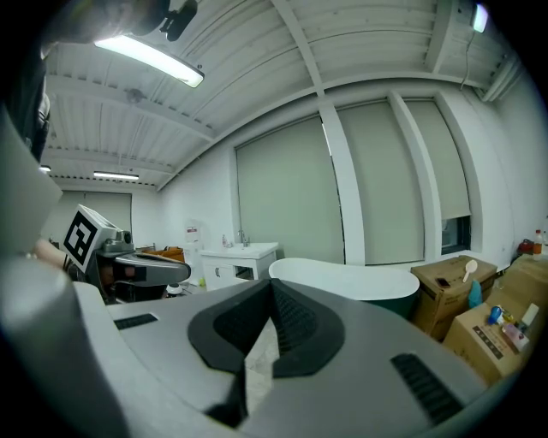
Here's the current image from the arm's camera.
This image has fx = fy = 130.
Estimate how far from the lens the tub at (348,279) is. Answer in m.
1.14
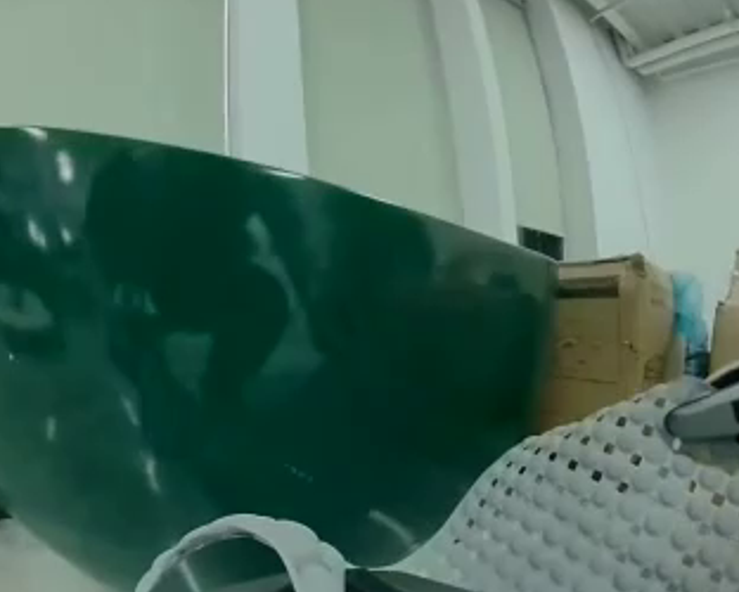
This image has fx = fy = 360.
Estimate how far from the lens the spot at (600,121) is. Answer in m.
2.09
